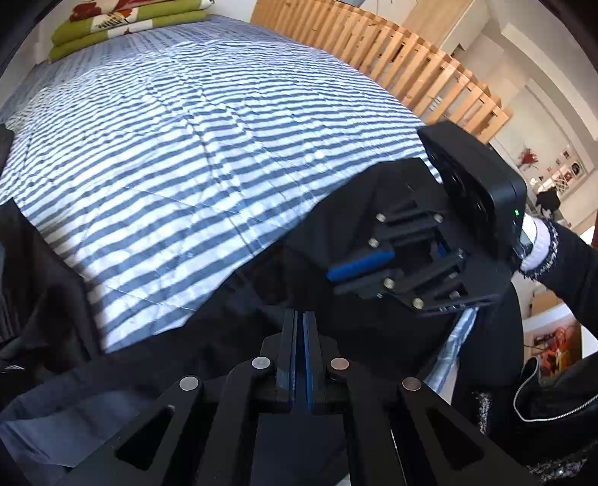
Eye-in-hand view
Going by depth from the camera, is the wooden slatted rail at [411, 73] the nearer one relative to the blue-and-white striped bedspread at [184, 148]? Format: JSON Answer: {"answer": false}
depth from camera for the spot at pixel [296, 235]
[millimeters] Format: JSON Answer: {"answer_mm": 197}
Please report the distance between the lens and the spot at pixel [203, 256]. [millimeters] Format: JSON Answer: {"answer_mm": 170}
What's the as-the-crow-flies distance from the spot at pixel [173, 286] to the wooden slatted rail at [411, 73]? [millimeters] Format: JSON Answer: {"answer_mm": 784}
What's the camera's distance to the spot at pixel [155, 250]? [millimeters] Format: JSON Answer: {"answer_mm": 159}
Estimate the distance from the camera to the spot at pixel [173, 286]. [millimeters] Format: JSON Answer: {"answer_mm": 151}
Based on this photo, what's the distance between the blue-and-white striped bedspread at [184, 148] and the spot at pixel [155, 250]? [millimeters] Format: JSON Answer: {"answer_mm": 122}
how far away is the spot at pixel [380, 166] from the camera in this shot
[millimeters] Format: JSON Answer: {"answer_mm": 285}
